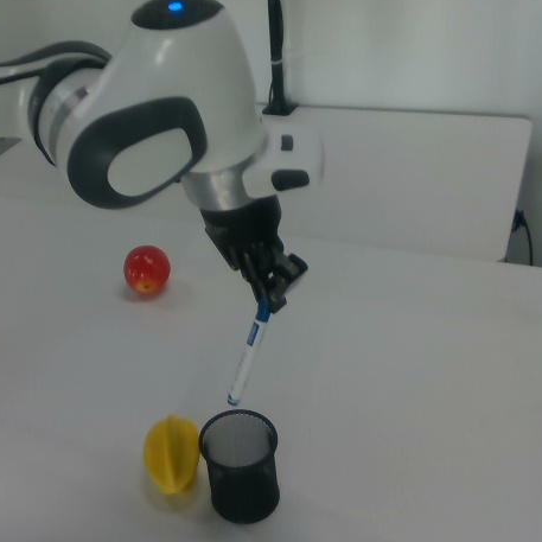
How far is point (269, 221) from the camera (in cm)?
66.9
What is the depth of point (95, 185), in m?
0.550
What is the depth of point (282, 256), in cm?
69.1
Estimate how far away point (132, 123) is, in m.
0.532
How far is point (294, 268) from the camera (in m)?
0.687
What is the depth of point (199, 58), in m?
0.535
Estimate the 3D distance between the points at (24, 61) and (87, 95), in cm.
10.3
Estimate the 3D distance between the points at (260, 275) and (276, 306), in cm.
5.7
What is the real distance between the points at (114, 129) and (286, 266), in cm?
24.0
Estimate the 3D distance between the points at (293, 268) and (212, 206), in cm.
10.8
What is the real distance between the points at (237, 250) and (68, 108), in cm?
25.2
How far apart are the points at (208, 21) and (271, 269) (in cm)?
28.4
